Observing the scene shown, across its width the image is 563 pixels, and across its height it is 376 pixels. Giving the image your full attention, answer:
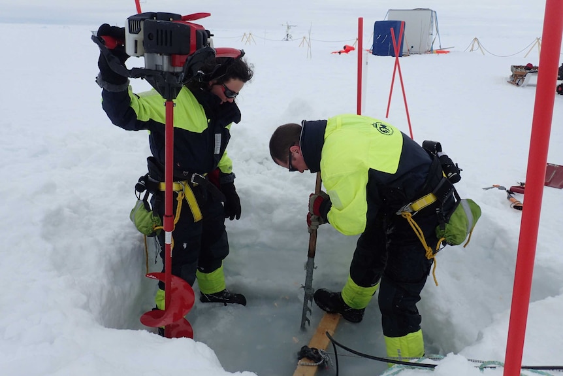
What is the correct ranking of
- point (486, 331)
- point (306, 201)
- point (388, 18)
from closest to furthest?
point (486, 331)
point (306, 201)
point (388, 18)

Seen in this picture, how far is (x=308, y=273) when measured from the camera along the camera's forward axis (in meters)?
2.77

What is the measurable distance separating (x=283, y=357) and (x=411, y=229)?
1267 millimetres

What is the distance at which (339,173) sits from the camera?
1841mm

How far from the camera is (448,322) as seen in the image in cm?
266

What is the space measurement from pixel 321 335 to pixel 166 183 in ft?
5.39

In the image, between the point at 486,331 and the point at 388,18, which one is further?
the point at 388,18

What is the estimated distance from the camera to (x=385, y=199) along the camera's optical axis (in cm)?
212

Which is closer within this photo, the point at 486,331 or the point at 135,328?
the point at 486,331

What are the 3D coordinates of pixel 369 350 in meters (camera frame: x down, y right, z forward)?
(1.14, 0.62, 2.78)

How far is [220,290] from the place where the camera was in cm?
296

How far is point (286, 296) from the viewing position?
10.7 feet

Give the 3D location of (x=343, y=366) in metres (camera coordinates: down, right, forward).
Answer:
(1.17, 0.41, 2.60)

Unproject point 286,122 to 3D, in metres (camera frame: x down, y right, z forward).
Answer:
(-0.72, 0.05, 4.36)

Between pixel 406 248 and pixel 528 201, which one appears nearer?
pixel 528 201

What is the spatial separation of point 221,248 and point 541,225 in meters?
2.32

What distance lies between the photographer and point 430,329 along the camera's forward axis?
9.14 feet

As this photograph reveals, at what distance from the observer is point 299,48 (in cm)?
2239

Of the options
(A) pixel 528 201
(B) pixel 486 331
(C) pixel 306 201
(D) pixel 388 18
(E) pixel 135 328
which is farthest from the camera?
(D) pixel 388 18

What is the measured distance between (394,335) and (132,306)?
5.29 feet

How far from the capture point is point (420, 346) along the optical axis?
2.21m

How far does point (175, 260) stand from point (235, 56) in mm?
1203

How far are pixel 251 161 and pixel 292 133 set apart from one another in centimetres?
182
